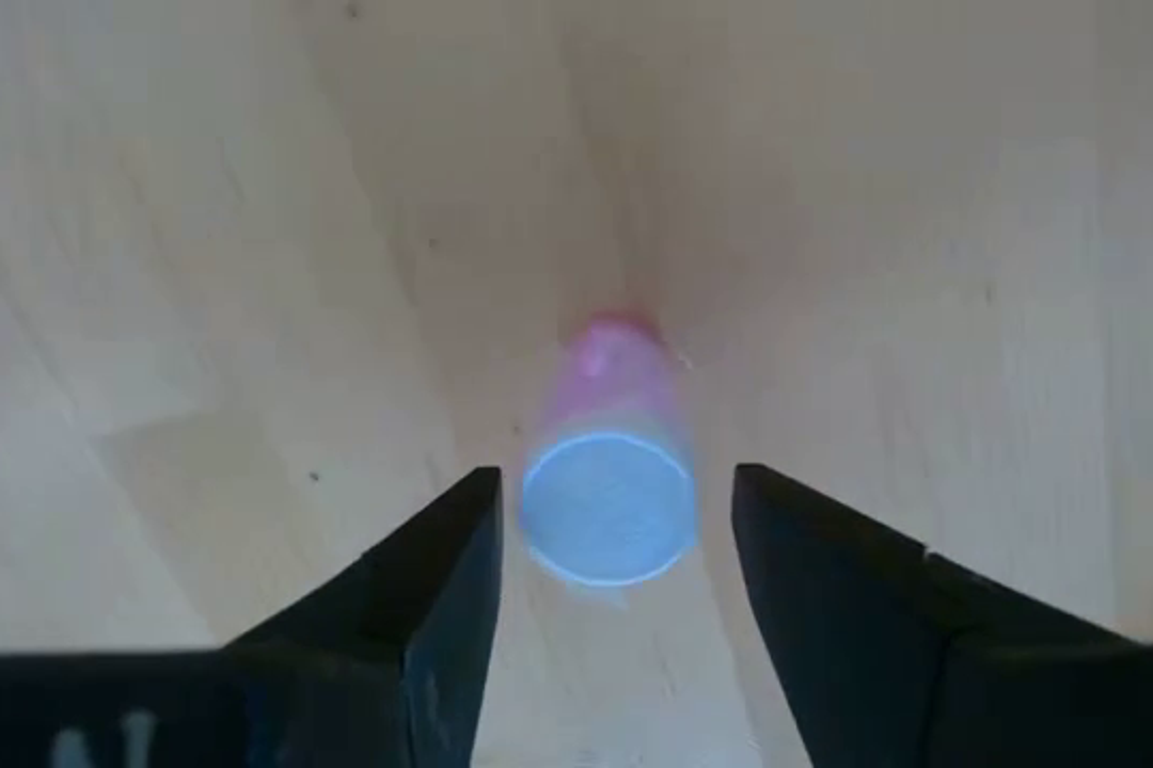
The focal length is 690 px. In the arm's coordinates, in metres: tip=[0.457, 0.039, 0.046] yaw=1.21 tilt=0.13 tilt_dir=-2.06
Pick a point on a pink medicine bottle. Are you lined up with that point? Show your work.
Pink medicine bottle: at (605, 481)
Spot straight below the gripper: (624, 494)
Gap right in the image ≈ -0.003 m
Gap up in the image ≈ 0.005 m
Image right, in the arm's axes = (cos(yaw), sin(yaw)) = (cos(1.21), sin(1.21)) = (0.353, 0.936)
Image up, in the arm's axes = (-sin(yaw), cos(yaw)) = (-0.936, 0.353)
Move = gap right × image right + gap up × image up = -0.003 × (0.353, 0.936) + 0.005 × (-0.936, 0.353) = (-0.006, -0.001) m
Target = tip + move = (0.457, 0.039) + (-0.006, -0.001) = (0.451, 0.038) m
Length of the move = √((-0.006)² + (-0.001)²) = 0.006 m
Lined up (within 0.02 m)? 0.006 < 0.02, so yes
